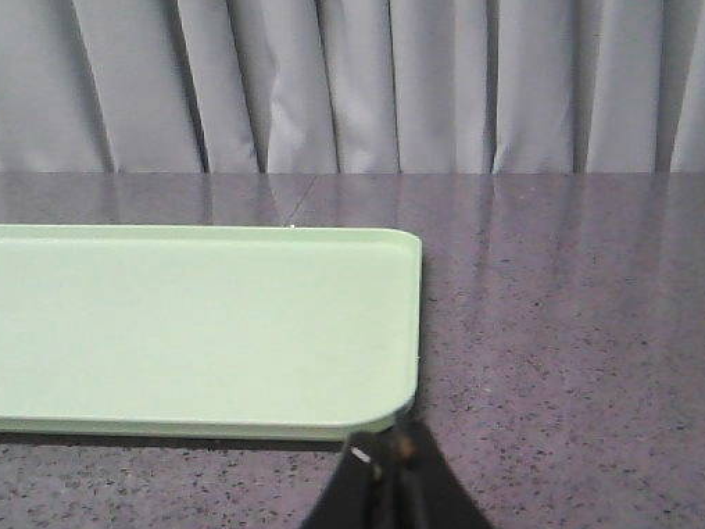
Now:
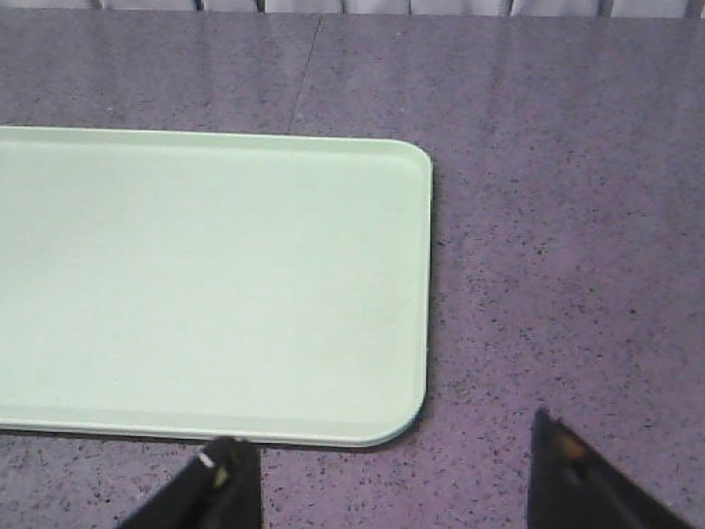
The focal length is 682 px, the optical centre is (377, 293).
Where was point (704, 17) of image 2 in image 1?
[673, 171]
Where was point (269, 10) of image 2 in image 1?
[270, 171]
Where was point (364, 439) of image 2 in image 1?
[344, 428]
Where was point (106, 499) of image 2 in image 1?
[21, 494]
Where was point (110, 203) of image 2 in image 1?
[91, 273]
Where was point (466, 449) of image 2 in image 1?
[467, 447]
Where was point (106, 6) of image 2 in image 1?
[118, 170]
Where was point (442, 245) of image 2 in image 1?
[433, 300]
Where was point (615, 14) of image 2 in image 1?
[590, 170]
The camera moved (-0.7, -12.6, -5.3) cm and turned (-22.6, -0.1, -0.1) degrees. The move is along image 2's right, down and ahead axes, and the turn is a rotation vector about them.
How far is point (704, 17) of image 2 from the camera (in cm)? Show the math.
Same point in image 1: (673, 171)
Lens distortion: small
With the camera's turn undone = (673, 171) rotated by (22.6, 0.1, 0.1) degrees = (725, -145)
Disparity in y = -145 - 17 = -162 px
Pixels from centre = -145 - 293 = -438 px
Depth = (focal length · move down - pixels from centre · move ahead) / disparity = (682 · (-12.6) - (-438) · (-5.3)) / (-162) = (-8593.2 - 2321.4) / (-162) = -10914.6 / (-162) = 67.4 cm
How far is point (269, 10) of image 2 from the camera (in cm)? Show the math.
Same point in image 1: (270, 171)
Lens distortion: small
With the camera's turn undone = (270, 171) rotated by (22.6, 0.1, 0.1) degrees = (254, -146)
Disparity in y = -146 - 10 = -156 px
Pixels from centre = -146 - 293 = -439 px
Depth = (focal length · move down - pixels from centre · move ahead) / disparity = (682 · (-12.6) - (-439) · (-5.3)) / (-156) = (-8593.2 - 2326.7) / (-156) = -10919.9 / (-156) = 70.0 cm
